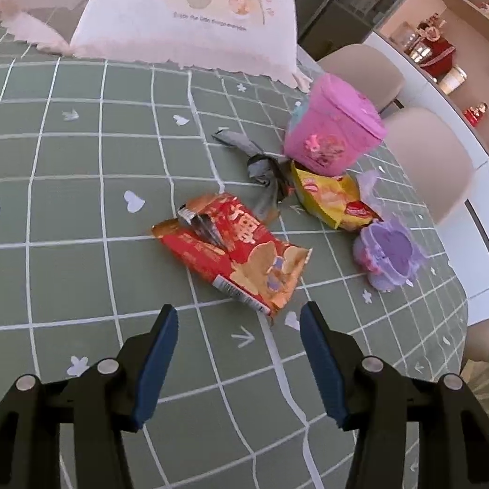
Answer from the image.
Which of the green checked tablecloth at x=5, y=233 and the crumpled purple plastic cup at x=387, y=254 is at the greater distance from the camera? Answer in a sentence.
Depth comparison of the green checked tablecloth at x=5, y=233 and the crumpled purple plastic cup at x=387, y=254: the farther is the crumpled purple plastic cup.

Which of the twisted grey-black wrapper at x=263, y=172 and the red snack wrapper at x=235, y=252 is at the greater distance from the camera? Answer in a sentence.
Depth comparison of the twisted grey-black wrapper at x=263, y=172 and the red snack wrapper at x=235, y=252: the farther is the twisted grey-black wrapper.

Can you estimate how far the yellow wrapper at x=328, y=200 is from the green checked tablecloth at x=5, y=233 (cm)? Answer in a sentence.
distance from the green checked tablecloth at x=5, y=233 to the yellow wrapper at x=328, y=200 is roughly 28.4 cm

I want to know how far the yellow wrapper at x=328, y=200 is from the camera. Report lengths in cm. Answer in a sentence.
The yellow wrapper at x=328, y=200 has a depth from the camera of 28.2 cm.

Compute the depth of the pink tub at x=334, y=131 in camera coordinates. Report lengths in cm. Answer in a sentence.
The range from the camera to the pink tub at x=334, y=131 is 26.8 cm.

